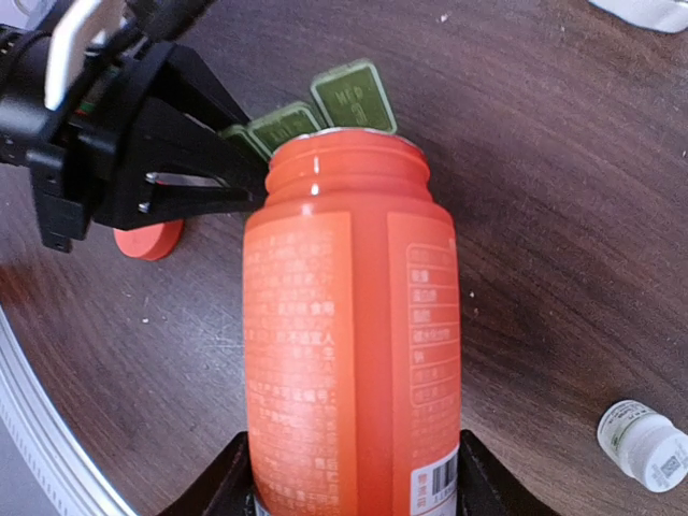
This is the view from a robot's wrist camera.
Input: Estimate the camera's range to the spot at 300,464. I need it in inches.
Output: It's about 2.5 inches away.
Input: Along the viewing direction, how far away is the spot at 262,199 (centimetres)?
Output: Estimated at 16.3 centimetres.
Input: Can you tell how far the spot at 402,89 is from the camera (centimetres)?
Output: 18.3 centimetres from the camera.
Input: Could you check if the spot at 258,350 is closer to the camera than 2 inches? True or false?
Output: False.
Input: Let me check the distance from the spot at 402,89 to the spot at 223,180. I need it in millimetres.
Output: ~108 millimetres
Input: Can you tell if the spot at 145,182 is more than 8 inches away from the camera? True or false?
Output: False.
